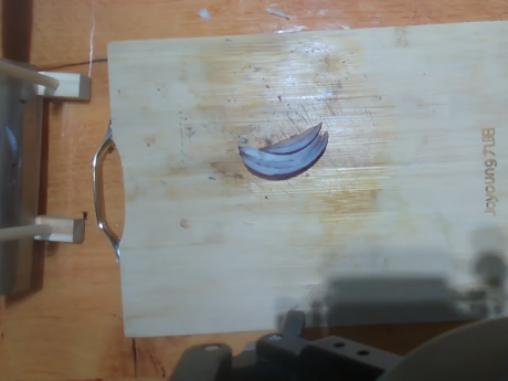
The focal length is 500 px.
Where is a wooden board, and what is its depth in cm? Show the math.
Position in the image: (367, 242)
Edges: (311, 32), (327, 322)
Span in the image = √((327 - 311)² + (322 - 32)²) = 290 px
Actual span ≈ 23.8 cm
Depth = focal length · actual span / span in the image = 500 · 23.8 / 290 = 41.0 cm
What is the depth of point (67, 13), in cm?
42.5
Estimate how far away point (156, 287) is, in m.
0.41
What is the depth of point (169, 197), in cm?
40.8
